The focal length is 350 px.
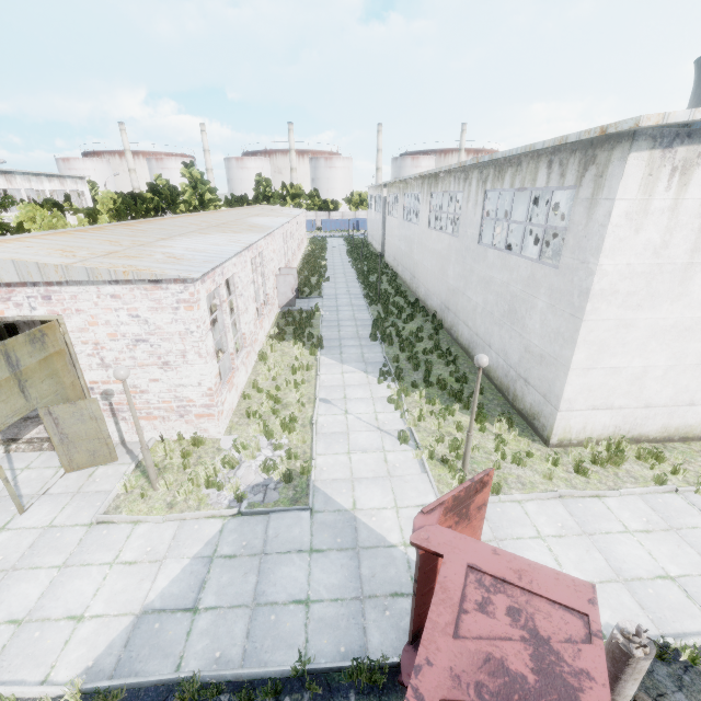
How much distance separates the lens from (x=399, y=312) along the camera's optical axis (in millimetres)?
20797

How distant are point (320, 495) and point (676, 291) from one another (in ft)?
32.9

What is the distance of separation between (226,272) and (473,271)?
33.2ft

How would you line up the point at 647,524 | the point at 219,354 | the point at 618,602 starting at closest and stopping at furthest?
the point at 618,602 → the point at 647,524 → the point at 219,354

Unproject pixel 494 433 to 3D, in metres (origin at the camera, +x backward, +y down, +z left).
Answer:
(-10.94, 2.58, -4.49)

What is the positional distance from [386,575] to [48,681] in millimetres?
5599

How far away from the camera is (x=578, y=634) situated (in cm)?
321

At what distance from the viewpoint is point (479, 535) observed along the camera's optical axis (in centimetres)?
568

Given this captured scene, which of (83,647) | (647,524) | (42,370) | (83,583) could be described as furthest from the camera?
(42,370)

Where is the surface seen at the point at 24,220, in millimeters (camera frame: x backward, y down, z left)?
(-24453, -9055, 22734)

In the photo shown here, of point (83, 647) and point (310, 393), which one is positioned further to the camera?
point (310, 393)

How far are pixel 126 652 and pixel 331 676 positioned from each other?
3396 millimetres

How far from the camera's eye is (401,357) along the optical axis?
16.1 meters

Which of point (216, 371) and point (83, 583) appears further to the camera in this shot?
point (216, 371)

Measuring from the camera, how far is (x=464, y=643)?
3129 mm

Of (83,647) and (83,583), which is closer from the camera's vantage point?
(83,647)

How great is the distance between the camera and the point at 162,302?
9078 millimetres

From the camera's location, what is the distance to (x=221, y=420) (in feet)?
35.7

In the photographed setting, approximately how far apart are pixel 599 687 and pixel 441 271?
723 inches

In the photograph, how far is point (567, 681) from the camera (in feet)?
9.44

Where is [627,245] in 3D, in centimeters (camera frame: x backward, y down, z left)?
(-799, -238, -630)

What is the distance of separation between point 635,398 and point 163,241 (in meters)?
16.0

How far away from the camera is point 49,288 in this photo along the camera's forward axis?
8.77m
